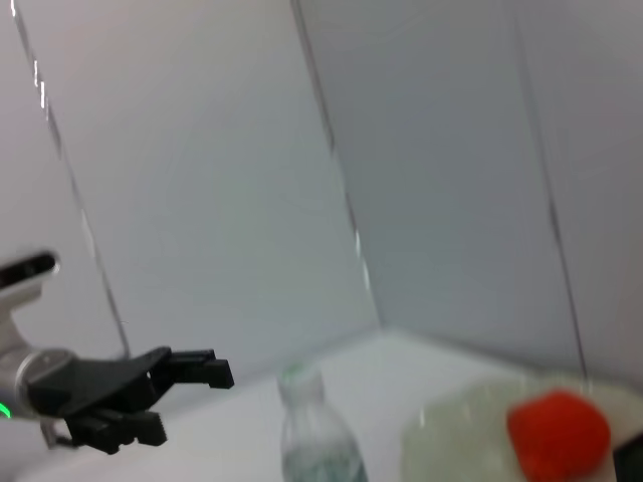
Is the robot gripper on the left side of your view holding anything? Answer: No, it's empty.
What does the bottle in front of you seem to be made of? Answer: Clear plastic
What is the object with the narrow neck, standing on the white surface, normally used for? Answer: Holding a drink
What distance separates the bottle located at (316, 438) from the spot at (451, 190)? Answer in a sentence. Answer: The segment joining the bottle located at (316, 438) and the spot at (451, 190) has a length of 45.7 cm.
